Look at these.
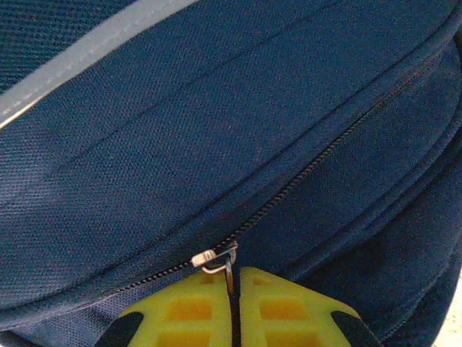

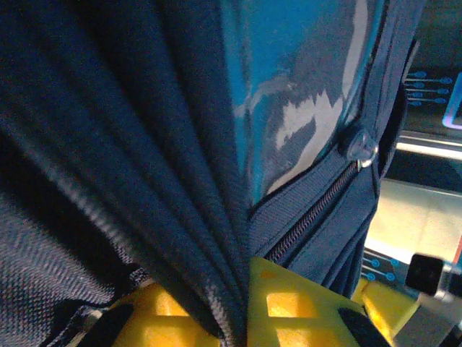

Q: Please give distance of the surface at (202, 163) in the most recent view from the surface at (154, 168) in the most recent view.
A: about 1.4 cm
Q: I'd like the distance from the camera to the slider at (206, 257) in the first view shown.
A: about 7.7 cm
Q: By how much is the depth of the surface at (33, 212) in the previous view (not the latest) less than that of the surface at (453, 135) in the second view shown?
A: 58.2 cm
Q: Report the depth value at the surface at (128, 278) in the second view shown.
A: about 7.4 cm
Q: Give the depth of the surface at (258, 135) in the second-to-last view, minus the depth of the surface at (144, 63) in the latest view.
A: 2.1 cm
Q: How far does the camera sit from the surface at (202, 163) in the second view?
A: about 7.6 cm
